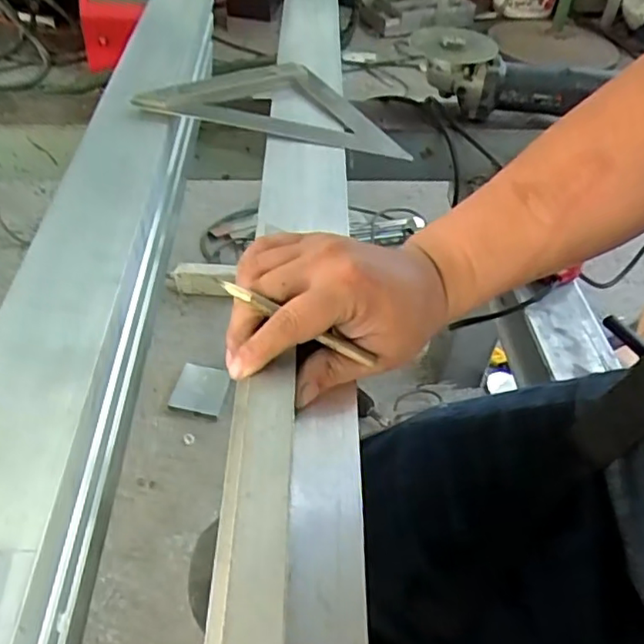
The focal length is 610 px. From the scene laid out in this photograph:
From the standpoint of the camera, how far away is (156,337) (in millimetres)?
1061

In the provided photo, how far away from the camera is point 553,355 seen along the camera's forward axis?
63.3cm

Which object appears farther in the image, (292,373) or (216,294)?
(216,294)

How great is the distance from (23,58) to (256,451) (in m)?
1.867

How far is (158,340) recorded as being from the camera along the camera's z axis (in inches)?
41.65

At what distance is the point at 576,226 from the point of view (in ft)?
1.217

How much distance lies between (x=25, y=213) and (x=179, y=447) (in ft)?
2.201

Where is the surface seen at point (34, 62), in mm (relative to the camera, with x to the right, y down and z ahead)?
(-815, -734, 1740)

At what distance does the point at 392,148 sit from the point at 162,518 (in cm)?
59.2

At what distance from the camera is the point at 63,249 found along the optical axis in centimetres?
42.7

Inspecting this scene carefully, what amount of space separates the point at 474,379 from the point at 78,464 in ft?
2.699

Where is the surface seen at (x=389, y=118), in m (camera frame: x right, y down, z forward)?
(0.086, -0.261, 0.787)

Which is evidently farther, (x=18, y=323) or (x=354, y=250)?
(x=18, y=323)

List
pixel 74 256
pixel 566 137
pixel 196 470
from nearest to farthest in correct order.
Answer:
pixel 566 137 → pixel 74 256 → pixel 196 470

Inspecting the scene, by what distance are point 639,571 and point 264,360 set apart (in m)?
0.218

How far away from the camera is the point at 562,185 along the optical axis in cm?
35.8

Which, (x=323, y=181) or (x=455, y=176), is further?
(x=455, y=176)

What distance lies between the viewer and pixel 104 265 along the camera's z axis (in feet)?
1.392

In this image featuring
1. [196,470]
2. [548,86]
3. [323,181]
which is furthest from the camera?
[196,470]

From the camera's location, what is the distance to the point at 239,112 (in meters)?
0.541

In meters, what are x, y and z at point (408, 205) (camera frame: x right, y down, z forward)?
(0.196, -0.264, 1.389)

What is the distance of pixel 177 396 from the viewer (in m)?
0.988

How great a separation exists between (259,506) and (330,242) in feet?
0.502
